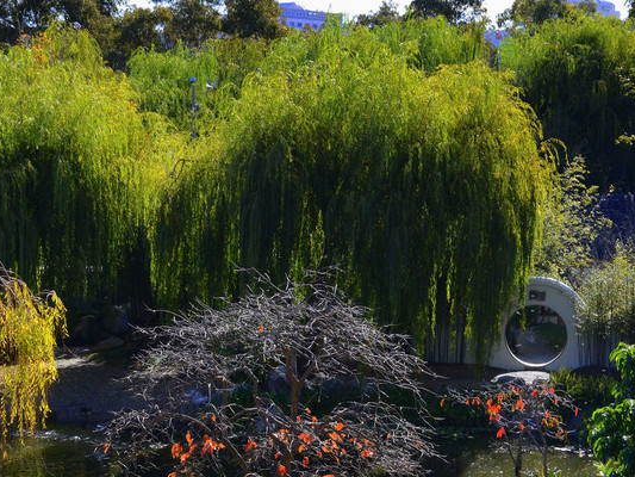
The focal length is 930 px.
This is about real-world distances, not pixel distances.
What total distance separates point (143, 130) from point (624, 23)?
45.9 ft

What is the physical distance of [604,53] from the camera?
905 inches

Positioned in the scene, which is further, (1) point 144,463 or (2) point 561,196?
(2) point 561,196

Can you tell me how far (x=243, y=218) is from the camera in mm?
13404

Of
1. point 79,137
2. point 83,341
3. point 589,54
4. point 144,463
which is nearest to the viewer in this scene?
point 144,463

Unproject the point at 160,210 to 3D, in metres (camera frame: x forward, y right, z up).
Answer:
(14.68, -2.51, 0.45)

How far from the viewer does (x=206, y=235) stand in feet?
46.4

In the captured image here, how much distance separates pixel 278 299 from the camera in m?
11.4

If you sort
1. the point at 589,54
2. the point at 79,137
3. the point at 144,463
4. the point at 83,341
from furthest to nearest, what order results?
1. the point at 589,54
2. the point at 83,341
3. the point at 79,137
4. the point at 144,463

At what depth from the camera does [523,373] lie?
14872 mm

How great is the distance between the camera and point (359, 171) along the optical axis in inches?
523

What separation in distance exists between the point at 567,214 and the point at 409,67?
13.6 feet

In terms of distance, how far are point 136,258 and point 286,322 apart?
9.94 m

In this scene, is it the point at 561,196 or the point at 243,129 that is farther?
the point at 561,196

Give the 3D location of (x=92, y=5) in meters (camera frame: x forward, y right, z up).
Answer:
(32.79, -8.05, 8.34)

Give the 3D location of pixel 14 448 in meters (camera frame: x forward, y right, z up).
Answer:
(12.62, -4.19, -2.91)

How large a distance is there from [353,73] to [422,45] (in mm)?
8820

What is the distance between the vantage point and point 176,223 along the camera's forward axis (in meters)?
14.5

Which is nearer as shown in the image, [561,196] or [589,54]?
[561,196]

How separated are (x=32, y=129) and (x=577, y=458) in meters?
9.29

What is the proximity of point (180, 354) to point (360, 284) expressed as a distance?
18.3 ft

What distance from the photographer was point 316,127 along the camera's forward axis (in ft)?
44.2

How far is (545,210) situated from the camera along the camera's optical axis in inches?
603
